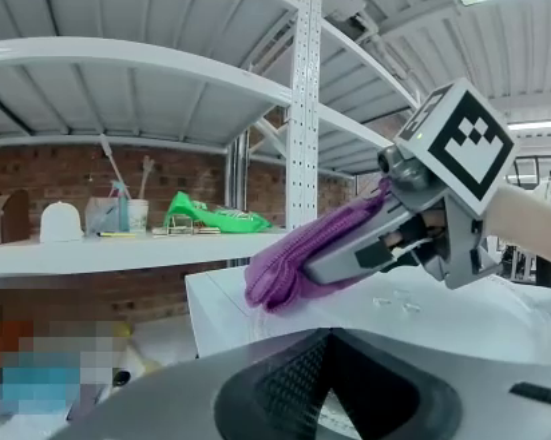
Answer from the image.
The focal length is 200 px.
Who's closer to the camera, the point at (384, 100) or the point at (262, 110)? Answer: point at (262, 110)
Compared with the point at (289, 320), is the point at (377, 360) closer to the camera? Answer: yes
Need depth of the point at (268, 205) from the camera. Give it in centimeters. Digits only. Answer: 127.3
